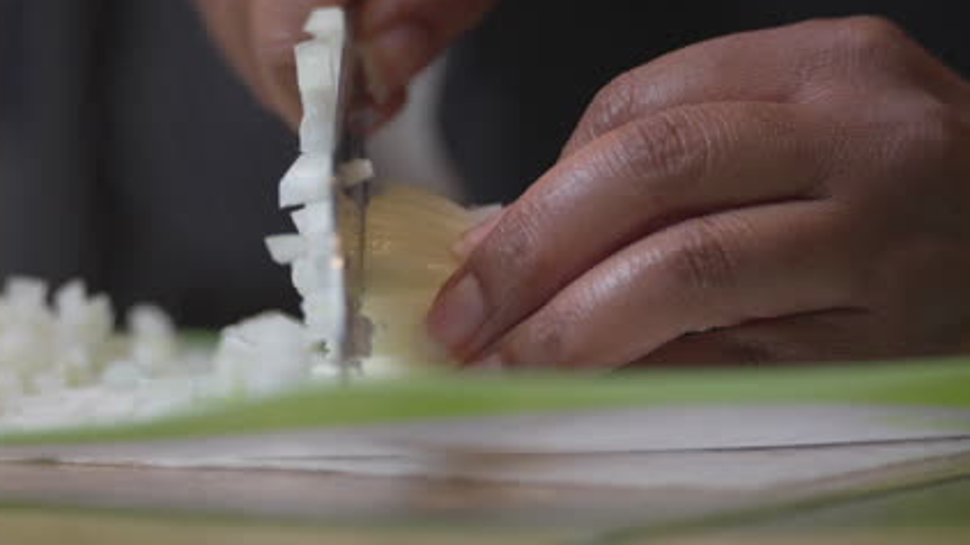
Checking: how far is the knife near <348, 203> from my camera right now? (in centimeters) about 33.1 cm
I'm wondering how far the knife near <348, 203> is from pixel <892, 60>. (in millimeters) about 111 mm
